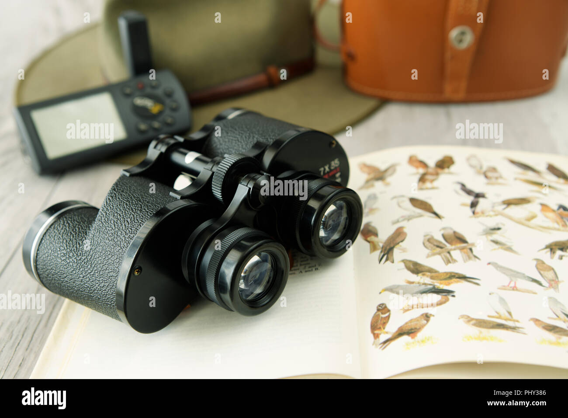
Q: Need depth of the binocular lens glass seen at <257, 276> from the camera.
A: Approximately 366 mm.
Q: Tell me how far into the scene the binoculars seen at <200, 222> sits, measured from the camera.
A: Approximately 367 mm.
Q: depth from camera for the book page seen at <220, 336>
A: Approximately 365 mm.
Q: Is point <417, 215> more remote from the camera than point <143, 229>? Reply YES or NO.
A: YES.
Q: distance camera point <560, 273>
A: Approximately 381 mm.
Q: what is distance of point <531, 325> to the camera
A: Approximately 351 mm.
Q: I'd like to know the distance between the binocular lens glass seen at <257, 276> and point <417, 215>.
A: Approximately 110 mm.
